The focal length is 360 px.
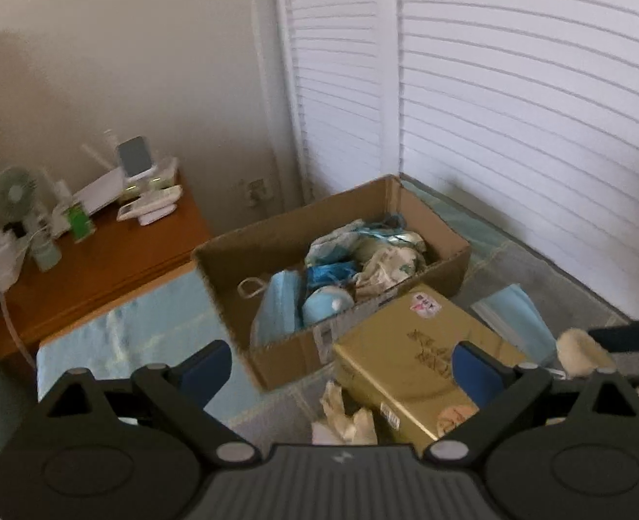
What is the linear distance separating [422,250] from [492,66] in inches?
8.93

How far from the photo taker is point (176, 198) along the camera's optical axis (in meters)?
0.645

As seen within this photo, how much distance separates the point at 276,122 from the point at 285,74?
134 mm

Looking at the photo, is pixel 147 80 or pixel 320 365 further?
pixel 147 80

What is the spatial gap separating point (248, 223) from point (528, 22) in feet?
3.024

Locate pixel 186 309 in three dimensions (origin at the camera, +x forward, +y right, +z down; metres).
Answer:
(0.376, -0.145, 0.053)

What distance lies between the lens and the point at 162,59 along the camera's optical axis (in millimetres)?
703

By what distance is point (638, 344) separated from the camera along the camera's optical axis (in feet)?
0.472

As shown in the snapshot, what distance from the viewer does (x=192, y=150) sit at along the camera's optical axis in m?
0.866

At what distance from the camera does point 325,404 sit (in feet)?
0.865

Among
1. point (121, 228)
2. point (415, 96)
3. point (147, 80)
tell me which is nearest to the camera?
point (415, 96)

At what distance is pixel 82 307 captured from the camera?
48.7 cm

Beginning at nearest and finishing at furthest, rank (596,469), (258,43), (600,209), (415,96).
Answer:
(596,469) → (600,209) → (415,96) → (258,43)

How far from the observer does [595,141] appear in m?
0.263

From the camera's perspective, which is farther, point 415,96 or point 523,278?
point 415,96

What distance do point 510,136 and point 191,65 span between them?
0.732m

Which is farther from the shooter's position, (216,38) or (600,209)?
(216,38)

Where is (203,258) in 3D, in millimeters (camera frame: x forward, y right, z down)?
(337, -111, -1)

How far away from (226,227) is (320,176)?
0.317m

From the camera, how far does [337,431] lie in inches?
9.13

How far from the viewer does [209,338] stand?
1.132ft

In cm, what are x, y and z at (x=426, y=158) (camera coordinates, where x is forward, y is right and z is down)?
(50.7, 15.6, -14.9)

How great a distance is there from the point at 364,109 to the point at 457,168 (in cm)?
26.3
